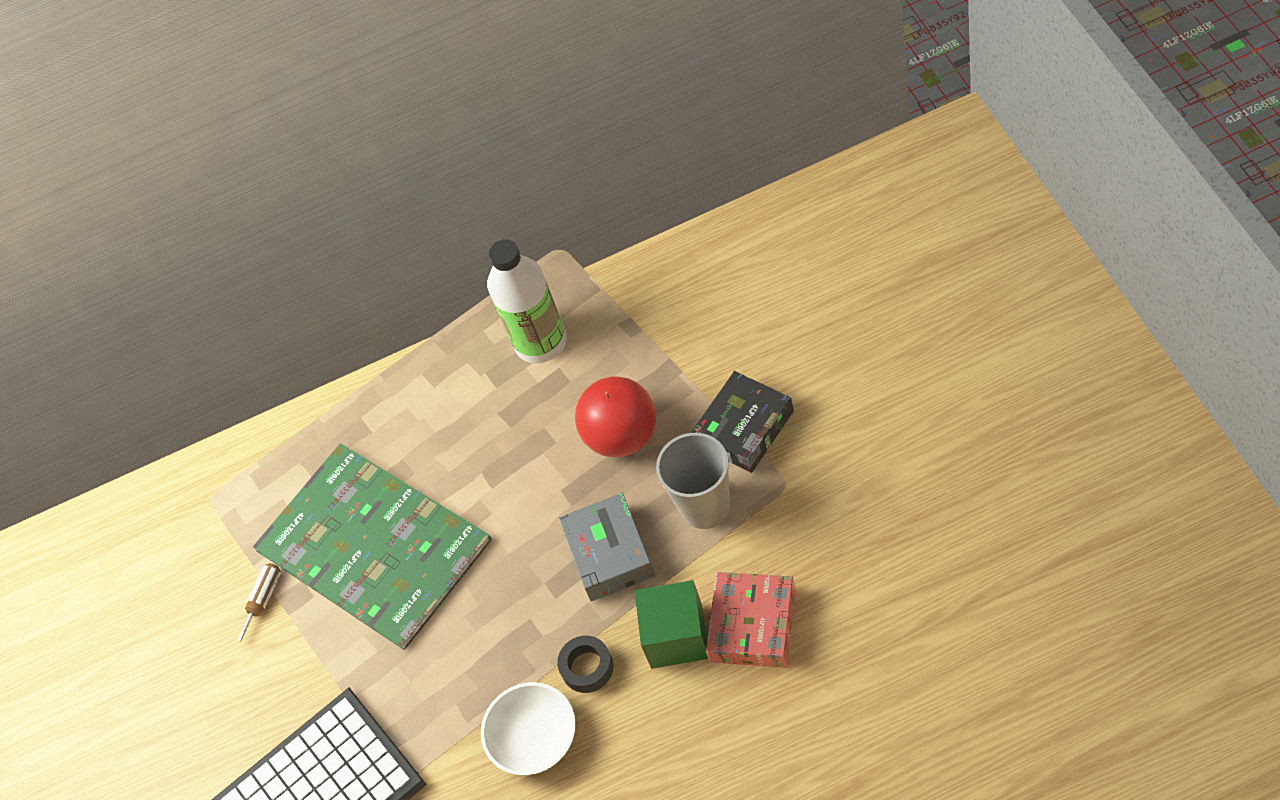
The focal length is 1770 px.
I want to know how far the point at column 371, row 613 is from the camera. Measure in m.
1.77
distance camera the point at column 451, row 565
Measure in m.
1.79
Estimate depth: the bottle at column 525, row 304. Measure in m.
1.81
